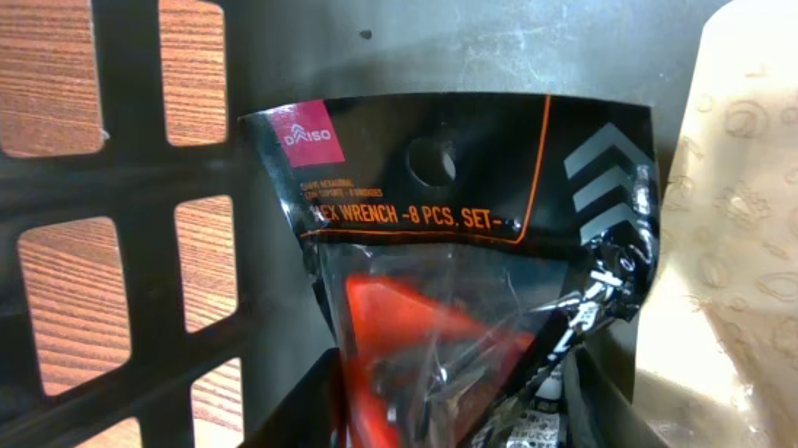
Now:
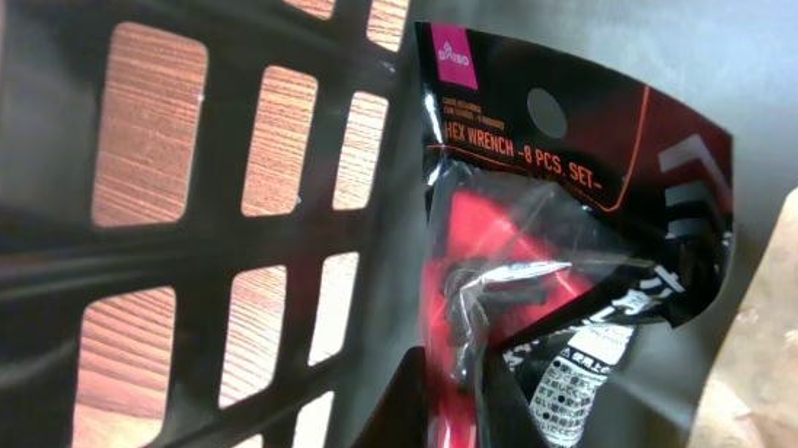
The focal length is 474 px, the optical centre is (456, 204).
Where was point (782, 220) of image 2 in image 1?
[702, 60]
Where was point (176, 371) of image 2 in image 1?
out of view
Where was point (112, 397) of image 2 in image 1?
out of view
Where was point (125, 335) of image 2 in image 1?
out of view
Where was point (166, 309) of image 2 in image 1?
out of view
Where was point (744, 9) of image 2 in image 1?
out of view
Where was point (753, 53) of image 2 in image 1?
out of view
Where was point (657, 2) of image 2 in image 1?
out of view
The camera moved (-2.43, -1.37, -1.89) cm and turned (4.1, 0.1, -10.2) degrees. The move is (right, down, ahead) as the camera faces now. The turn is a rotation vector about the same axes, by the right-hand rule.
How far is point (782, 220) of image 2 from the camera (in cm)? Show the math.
Match in image 1: (702, 60)
Lens distortion: small
Without the rotation = (702, 60) rotated by (-4.1, -0.1, 10.2) degrees = (715, 141)
Disparity in y = 141 - 220 = -79 px
Pixels from centre = 141 - 204 = -63 px
Depth = (focal length * move down - pixels from centre * move ahead) / disparity = (474 * (-1.37) - (-63) * (-1.89)) / (-79) = (-649.38 - 119.07) / (-79) = -768.45 / (-79) = 9.7 cm
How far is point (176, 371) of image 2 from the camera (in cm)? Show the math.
Match in image 1: out of view, so can't triangulate
Estimated depth ~ 7.4 cm
